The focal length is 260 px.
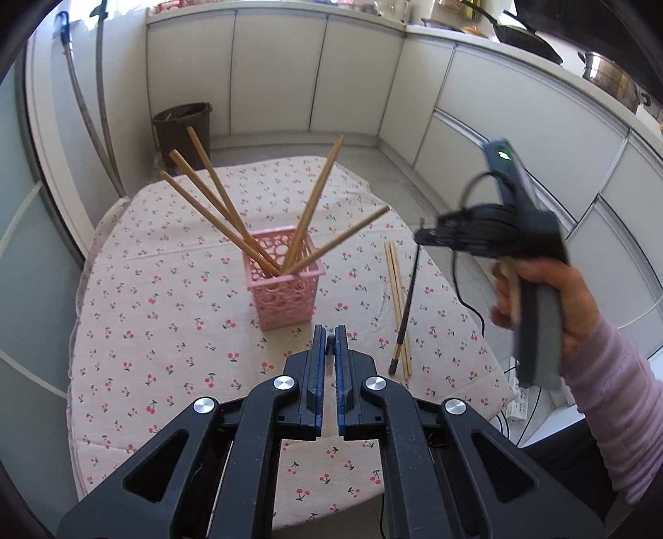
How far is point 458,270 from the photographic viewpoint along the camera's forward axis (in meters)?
0.832

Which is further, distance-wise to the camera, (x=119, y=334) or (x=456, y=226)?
(x=119, y=334)

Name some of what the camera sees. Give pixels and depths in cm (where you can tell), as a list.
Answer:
- pink perforated basket [285, 295]: 26.6 cm
- dark waste bin [182, 124]: 70.6 cm
- black chopstick [331, 340]
- cherry-print tablecloth [165, 298]: 30.6 cm

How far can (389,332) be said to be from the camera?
336mm

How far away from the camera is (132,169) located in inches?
27.67

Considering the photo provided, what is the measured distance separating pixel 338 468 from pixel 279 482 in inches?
2.59

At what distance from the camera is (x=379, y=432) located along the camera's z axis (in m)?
0.064

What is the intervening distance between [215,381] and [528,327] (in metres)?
0.317

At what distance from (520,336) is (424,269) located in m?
0.274

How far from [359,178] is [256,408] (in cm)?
65.0

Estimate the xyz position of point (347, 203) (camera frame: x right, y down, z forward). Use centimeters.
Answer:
(3.2, -13.5, 50.1)

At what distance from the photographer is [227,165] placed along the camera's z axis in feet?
3.377

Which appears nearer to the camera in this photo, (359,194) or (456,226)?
(456,226)

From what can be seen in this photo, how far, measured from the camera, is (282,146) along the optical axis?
1207 mm

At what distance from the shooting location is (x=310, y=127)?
1179 mm

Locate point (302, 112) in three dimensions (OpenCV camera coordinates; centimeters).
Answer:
(-14.5, -78.6, 109.8)

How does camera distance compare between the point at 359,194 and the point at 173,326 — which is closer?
the point at 173,326

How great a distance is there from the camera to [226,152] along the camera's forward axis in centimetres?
109.8
